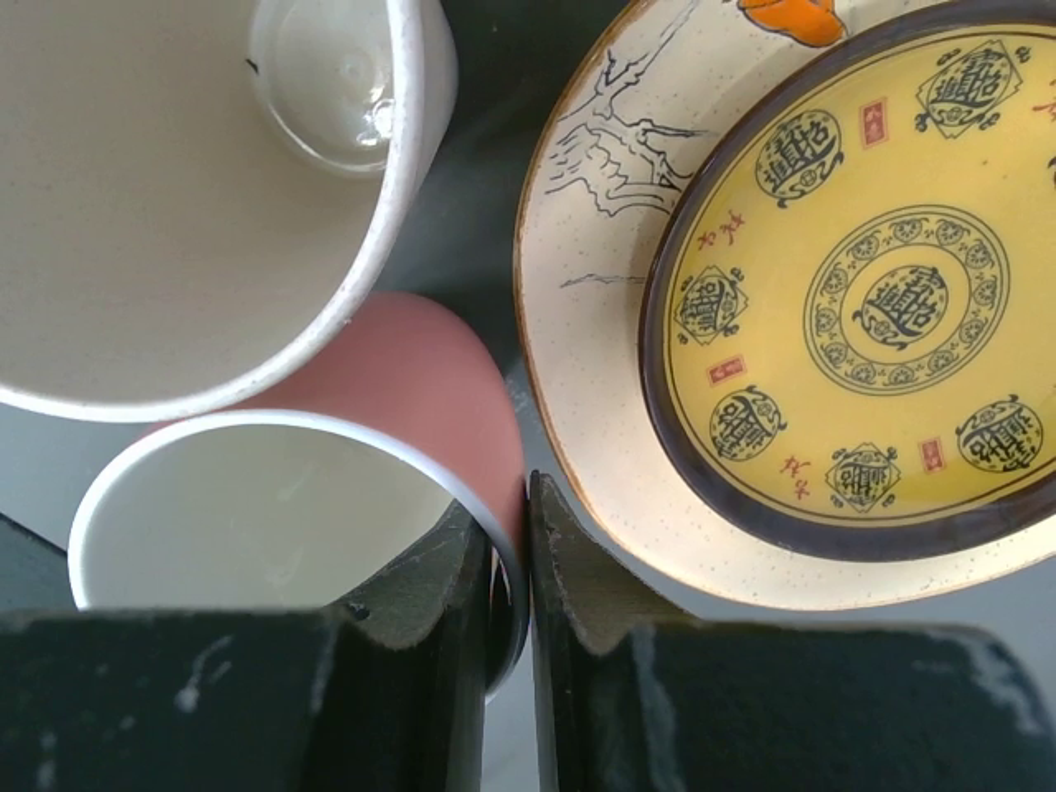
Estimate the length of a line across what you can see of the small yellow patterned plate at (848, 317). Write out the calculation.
Real span ≈ 14.4 cm
Edges: (848, 42), (848, 558)
Span in the image = 558 - 42 = 516 px
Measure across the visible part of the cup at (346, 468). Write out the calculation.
Real span ≈ 6.6 cm
Edges: (149, 434), (523, 500)
Span in the image = √((523 - 149)² + (500 - 434)²) = 380 px
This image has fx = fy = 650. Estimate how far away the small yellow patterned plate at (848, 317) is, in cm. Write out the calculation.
Distance = focal length · real span / span in the image = 650 · 14.4 / 516 = 18.1 cm
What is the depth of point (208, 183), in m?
0.146
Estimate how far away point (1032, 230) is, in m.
0.168
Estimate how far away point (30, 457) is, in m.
0.243
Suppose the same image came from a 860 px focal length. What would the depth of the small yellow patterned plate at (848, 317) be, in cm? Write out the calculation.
Distance = focal length · real span / span in the image = 860 · 14.4 / 516 = 24.0 cm
